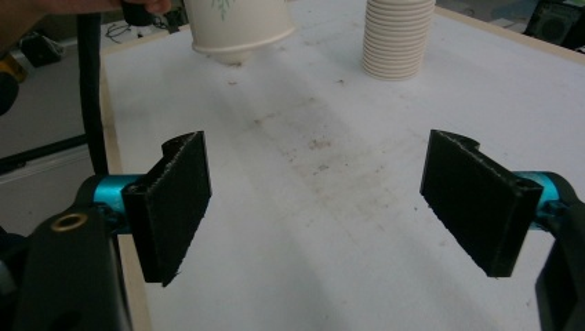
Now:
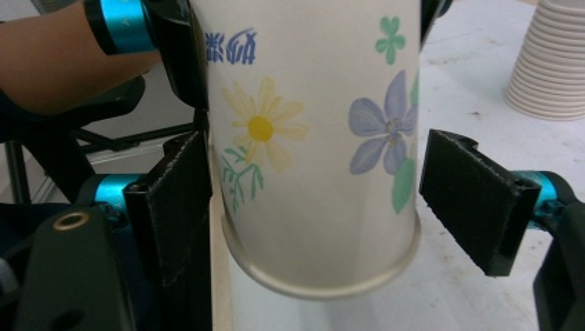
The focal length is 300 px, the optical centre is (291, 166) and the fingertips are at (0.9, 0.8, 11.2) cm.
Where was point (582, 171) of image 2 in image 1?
[411, 114]
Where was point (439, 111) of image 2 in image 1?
[313, 82]
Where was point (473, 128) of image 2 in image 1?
[340, 93]
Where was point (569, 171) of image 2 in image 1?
[403, 115]
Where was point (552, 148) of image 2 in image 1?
[393, 100]
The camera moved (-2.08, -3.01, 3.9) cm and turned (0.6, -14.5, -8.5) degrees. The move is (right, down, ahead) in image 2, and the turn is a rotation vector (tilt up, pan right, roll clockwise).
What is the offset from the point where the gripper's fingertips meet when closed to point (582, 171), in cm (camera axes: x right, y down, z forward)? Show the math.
Match in image 1: (411, 114)
Lens distortion: small
With the camera's turn undone = (411, 114) rotated by (-0.6, 14.5, 8.5) degrees = (518, 137)
Shift in x = 518 − 582 = -64 px
Pixels from centre = 518 − 291 = 227 px
Depth = (focal length × move right − pixels from centre × move ahead) ÷ shift = (300 × (-2.08) − 227 × 3.9) ÷ (-64) = (-624 − 885.3) ÷ (-64) = -1509.3 ÷ (-64) = 23.6 cm
Right of the camera ≈ 23.1 cm
Down from the camera ≈ 0.4 cm
Offset = (right, down, depth) − fingertips = (23.1, 0.4, 23.6) − (0.9, 0.8, 11.2) = (22.2, -0.4, 12.4) cm
Would closing now pinch that exact spot? no
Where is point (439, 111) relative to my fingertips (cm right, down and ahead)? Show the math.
Match in image 1: (313, 82)
Lens distortion: small
With the camera's turn undone = (313, 82) rotated by (-0.6, 14.5, 8.5) degrees = (405, 91)
Shift in x = 405 − 439 = -34 px
Pixels from centre = 405 − 291 = 114 px
Depth = (focal length × move right − pixels from centre × move ahead) ÷ shift = (300 × (-2.08) − 114 × 3.9) ÷ (-34) = (-624 − 444.6) ÷ (-34) = -1068.6 ÷ (-34) = 31.4 cm
Right of the camera = (x − centre x) × depth ÷ focal length = (439 − 291) × 31.4 ÷ 300 = 15.5 cm
Down from the camera = (y − centre y) × depth ÷ focal length = (111 − 166) × 31.4 ÷ 300 = -5.8 cm
Offset = (right, down, depth) − fingertips = (15.5, -5.8, 31.4) − (0.9, 0.8, 11.2) = (14.6, -6.6, 20.2) cm
Would closing now pinch that exact spot? no
